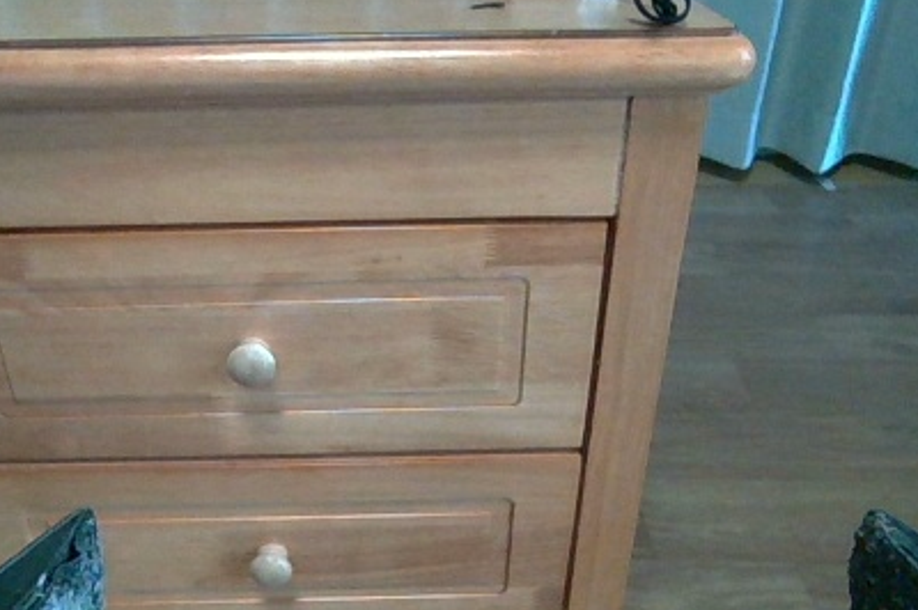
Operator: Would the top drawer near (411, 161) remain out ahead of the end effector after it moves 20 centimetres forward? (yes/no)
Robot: yes
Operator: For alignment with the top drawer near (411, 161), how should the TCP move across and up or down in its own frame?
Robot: right by 0.4 centimetres, down by 8.0 centimetres
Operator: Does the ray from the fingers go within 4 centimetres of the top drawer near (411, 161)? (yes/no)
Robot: no
